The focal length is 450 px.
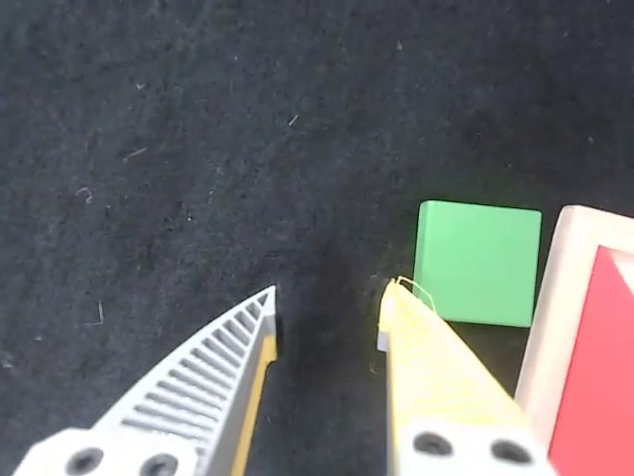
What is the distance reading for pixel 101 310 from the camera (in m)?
0.137

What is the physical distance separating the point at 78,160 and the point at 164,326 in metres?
0.057

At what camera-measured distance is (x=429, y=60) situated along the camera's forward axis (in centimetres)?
14.0

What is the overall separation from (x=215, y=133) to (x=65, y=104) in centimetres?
4.6

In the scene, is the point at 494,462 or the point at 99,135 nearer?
the point at 494,462

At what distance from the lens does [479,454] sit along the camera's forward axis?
0.071 meters

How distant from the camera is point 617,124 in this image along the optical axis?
141mm

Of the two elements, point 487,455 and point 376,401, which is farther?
point 376,401

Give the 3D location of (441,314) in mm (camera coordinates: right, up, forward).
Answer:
(40, -24, 132)

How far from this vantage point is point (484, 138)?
0.459ft

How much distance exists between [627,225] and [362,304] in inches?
3.30

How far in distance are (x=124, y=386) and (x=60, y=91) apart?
0.299ft

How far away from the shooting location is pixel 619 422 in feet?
0.442

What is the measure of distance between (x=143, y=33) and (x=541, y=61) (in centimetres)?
12.3

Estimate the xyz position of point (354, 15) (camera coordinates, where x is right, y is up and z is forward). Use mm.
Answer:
(15, 66, 139)

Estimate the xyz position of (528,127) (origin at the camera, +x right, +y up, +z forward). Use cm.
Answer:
(6.9, 3.2, 14.0)

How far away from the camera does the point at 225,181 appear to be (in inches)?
5.43

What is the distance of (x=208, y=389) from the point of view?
0.296 ft

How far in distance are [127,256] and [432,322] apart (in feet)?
0.296

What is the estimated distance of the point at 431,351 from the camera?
0.100 meters
